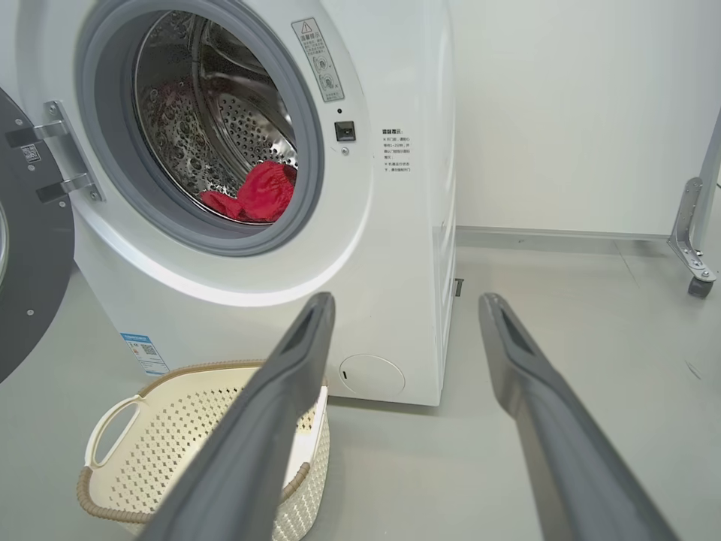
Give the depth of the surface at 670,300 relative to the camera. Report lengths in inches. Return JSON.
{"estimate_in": 30.0}
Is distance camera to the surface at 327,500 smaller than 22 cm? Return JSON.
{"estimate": false}
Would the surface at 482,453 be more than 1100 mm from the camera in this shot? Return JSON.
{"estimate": false}
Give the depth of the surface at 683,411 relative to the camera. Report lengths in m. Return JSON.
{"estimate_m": 0.540}
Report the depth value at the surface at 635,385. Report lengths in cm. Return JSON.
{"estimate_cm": 59.4}
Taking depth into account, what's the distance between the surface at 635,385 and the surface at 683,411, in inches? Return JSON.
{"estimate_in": 3.0}
